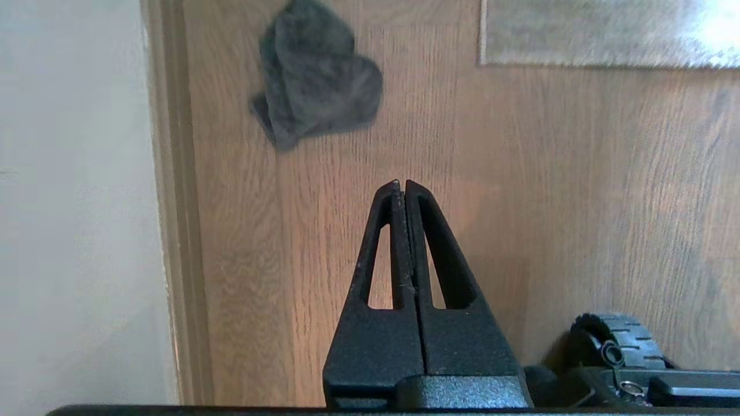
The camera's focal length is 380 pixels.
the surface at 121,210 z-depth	41 cm
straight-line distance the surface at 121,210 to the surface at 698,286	80 cm
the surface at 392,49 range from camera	51 cm
